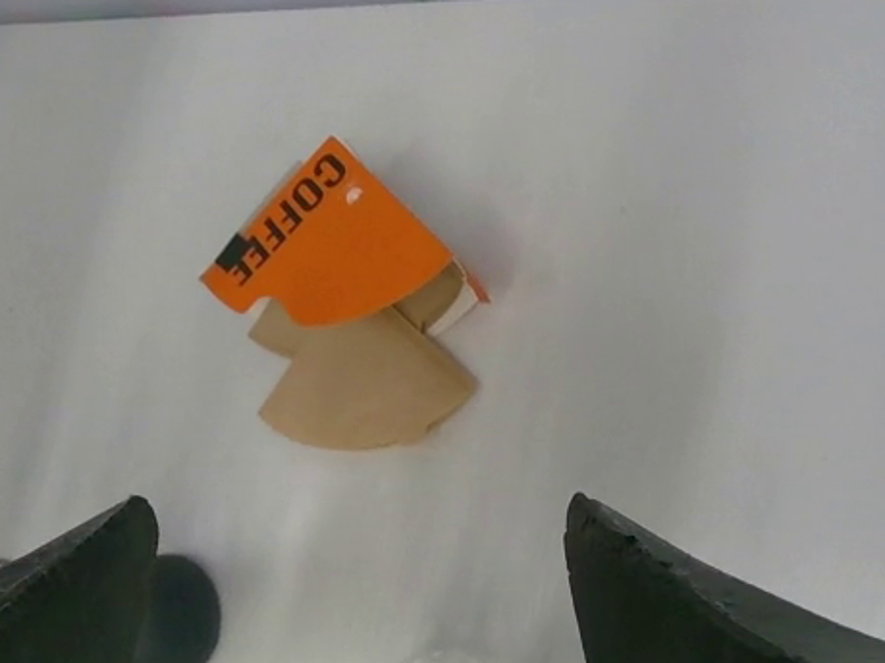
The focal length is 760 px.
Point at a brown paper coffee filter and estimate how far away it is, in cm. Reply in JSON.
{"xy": [369, 382], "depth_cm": 47.6}
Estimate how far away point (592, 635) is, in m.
0.133
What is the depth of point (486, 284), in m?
0.463
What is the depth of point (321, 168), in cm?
46.7
